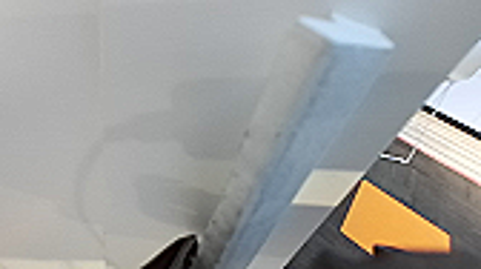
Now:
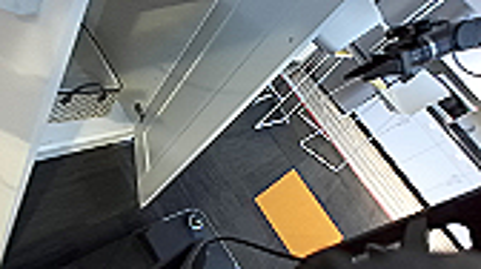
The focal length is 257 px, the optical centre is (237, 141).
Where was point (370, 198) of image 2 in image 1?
[457, 176]
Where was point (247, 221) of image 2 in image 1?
[345, 259]
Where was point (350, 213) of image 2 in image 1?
[443, 204]
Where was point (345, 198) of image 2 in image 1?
[430, 189]
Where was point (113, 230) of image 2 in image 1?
out of view
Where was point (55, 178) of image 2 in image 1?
out of view
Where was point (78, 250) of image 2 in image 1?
out of view
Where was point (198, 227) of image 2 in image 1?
out of view
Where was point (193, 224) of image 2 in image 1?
out of view
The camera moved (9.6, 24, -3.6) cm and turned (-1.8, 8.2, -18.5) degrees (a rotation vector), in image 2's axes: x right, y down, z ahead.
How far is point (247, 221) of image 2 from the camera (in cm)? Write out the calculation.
Same point in image 1: (345, 259)
Lens distortion: small
Without the rotation = (345, 259) rotated by (1.8, -8.2, 18.5) degrees = (265, 266)
Parallax in y = 266 − 221 = 45 px
Pixels from centre = 266 − 141 = 125 px
Depth = (focal length × move down − pixels from centre × move ahead) ÷ parallax = (257 × 24 − 125 × (-3.6)) ÷ 45 = (6168 − (-450)) ÷ 45 = 6618 ÷ 45 = 147.1 cm
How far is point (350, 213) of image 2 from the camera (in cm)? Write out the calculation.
Same point in image 1: (443, 204)
Lens distortion: small
Without the rotation = (443, 204) rotated by (1.8, -8.2, 18.5) degrees = (362, 241)
Parallax in y = 241 − 213 = 28 px
Pixels from centre = 241 − 141 = 100 px
Depth = (focal length × move down − pixels from centre × move ahead) ÷ parallax = (257 × 24 − 100 × (-3.6)) ÷ 28 = (6168 − (-360)) ÷ 28 = 6528 ÷ 28 = 233.1 cm
